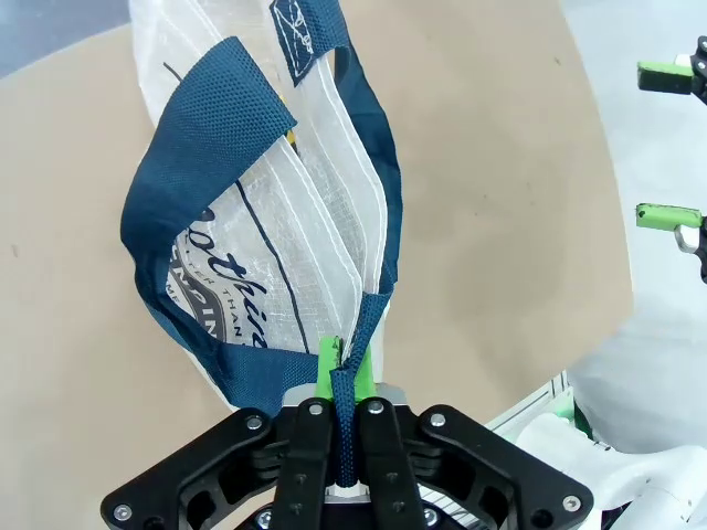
Straight-line distance, point (495, 129) to point (457, 441) in centimetres? Answer: 45.6 centimetres.
How far from the camera would you say point (356, 348) is in centimetres? Answer: 12.7 centimetres.
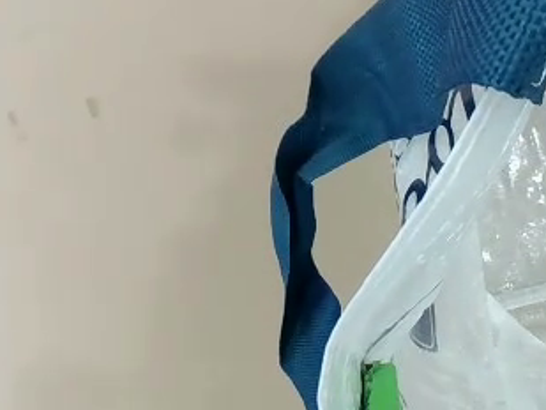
Straight-line distance, point (126, 23) to point (212, 244) in centimetres? Answer: 14.3 centimetres.
How far from the camera would you say point (142, 135) is in centimetres? Answer: 38.1 centimetres.
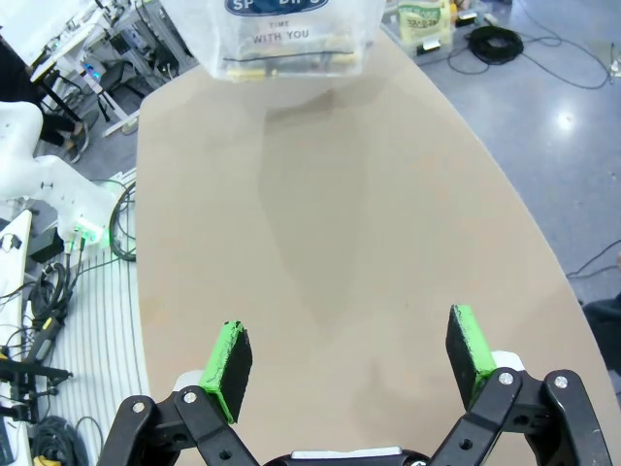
Straight-line distance, point (550, 224) to point (354, 54) in centimetres? Answer: 119.8 centimetres.
How far from the camera would you say point (550, 224) is in centimetres? Answer: 122.0 centimetres.
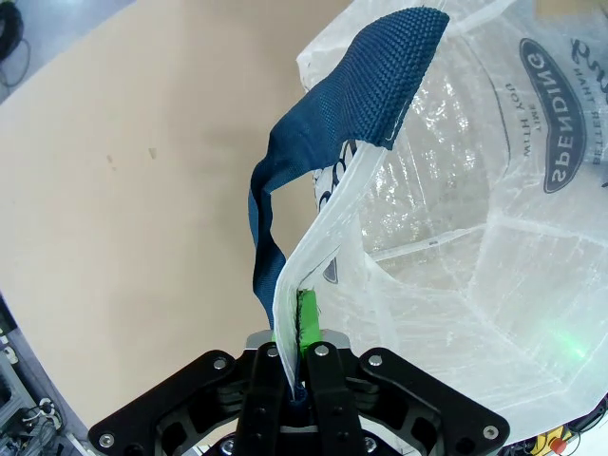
Straight-line distance, point (299, 385) to point (340, 368) in centimetres? Answer: 1.4 centimetres.
How far from the camera would you say point (375, 375) is in centimetres? Answer: 9.7 centimetres.
